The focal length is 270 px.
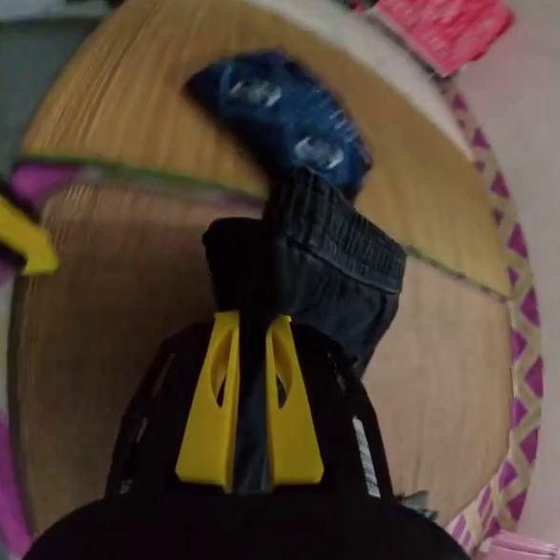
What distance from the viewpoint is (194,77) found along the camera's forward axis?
1.270ft

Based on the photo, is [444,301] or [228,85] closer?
[228,85]

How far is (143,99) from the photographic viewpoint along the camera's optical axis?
0.335 meters

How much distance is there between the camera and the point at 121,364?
0.240 m

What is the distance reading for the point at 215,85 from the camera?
375mm

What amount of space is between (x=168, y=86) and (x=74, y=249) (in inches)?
12.38

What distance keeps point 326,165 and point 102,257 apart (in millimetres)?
354

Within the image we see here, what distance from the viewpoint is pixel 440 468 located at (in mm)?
502

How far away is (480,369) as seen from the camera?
0.732 meters

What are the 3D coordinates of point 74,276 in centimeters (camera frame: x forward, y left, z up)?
(23.8, 21.7, 1.0)

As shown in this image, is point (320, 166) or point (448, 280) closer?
point (320, 166)

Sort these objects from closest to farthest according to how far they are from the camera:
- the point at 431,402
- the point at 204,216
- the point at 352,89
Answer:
1. the point at 204,216
2. the point at 431,402
3. the point at 352,89

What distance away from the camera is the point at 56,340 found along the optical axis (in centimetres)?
21.1

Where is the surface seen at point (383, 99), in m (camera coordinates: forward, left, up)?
(0.881, -0.399, 0.689)

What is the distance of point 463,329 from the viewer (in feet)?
2.296

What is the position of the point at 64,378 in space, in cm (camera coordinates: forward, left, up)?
(20.5, 21.5, -9.3)

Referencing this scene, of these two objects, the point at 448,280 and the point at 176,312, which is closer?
the point at 176,312

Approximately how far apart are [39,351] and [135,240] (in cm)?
16.1

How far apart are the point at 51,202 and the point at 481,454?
1.260m

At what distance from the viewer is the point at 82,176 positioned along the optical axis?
26.5 cm

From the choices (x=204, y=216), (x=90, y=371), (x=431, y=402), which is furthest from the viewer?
(x=431, y=402)

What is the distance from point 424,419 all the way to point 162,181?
0.651 metres

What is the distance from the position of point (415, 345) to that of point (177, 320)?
477 millimetres
